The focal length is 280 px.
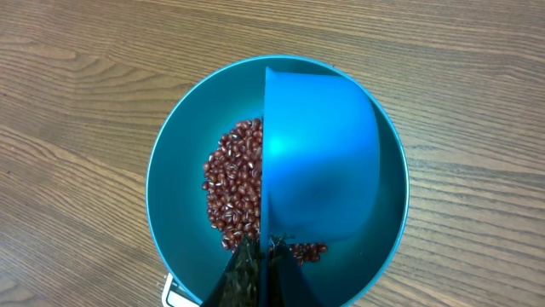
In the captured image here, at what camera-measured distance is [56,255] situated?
12.26 inches

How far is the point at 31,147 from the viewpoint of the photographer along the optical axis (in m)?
0.35

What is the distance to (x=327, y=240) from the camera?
0.381ft

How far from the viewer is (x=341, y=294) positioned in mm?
159

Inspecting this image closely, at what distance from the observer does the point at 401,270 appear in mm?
235

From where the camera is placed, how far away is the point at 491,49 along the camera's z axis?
0.25 metres

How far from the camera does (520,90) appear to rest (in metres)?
0.24

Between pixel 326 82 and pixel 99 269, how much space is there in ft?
1.04

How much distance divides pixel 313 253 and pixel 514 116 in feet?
0.69

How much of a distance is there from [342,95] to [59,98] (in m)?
0.39

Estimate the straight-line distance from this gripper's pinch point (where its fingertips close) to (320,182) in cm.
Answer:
3.1

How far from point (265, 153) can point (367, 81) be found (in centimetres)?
21.1

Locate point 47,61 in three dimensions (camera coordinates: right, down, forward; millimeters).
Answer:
(-302, -122, 371)

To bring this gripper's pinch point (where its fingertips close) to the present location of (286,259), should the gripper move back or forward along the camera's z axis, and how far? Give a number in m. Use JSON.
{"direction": "back", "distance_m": 0.021}

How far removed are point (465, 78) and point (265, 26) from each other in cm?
20.8

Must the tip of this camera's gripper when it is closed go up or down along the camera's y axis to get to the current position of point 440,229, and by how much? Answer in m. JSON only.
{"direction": "down", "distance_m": 0.031}

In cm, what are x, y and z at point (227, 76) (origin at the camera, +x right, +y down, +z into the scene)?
(-3.0, -5.3, 19.2)

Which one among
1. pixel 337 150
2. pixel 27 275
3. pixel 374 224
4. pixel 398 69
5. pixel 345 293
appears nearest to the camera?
pixel 337 150

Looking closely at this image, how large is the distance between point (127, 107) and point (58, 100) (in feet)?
0.35

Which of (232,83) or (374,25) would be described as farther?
(374,25)

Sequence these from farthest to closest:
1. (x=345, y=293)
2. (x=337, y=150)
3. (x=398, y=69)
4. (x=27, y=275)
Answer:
(x=27, y=275), (x=398, y=69), (x=345, y=293), (x=337, y=150)

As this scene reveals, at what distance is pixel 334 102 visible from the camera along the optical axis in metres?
0.11

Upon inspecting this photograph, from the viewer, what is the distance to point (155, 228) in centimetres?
18.3

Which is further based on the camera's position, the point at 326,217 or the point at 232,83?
the point at 232,83

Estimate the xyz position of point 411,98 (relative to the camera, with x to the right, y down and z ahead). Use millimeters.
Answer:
(134, -51, 260)

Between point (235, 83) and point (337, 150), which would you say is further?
point (235, 83)

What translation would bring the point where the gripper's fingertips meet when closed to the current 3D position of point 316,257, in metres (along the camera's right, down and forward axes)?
(0.035, 0.045, 0.114)
